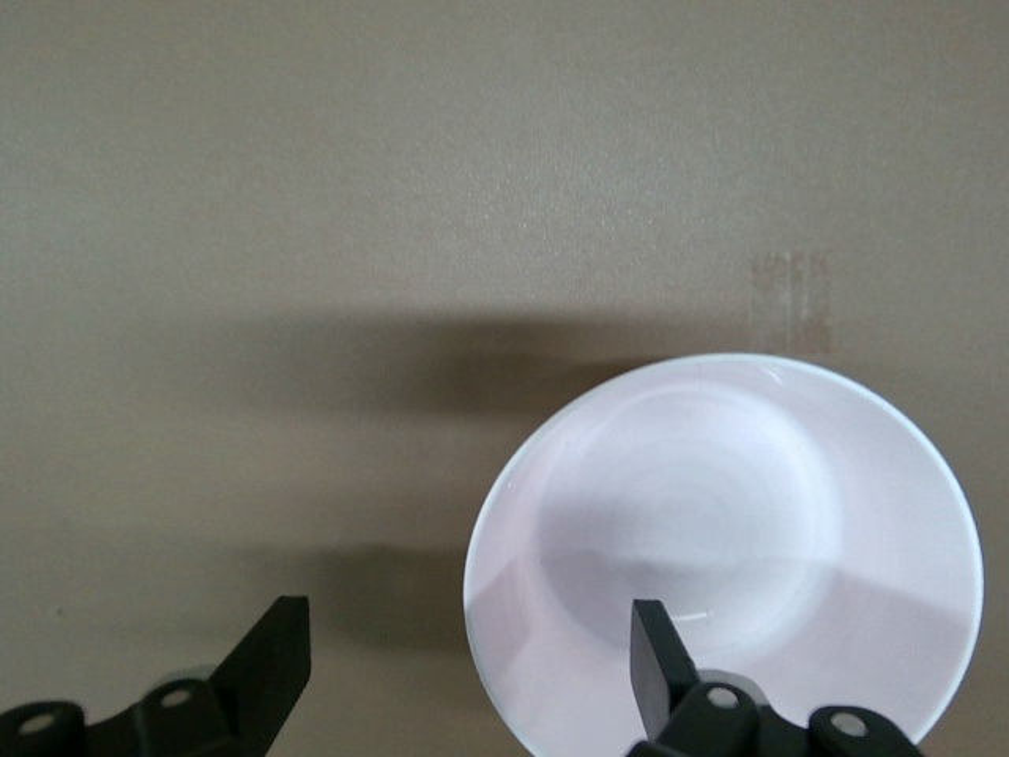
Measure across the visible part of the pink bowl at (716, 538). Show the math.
Physical size ≈ 12.0 cm
Edges: (465, 565), (978, 540)
Apparent size = √((978 − 465)² + (565 − 540)²) = 514 px
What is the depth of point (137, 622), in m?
0.202
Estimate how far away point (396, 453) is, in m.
0.187
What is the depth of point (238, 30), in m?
0.169
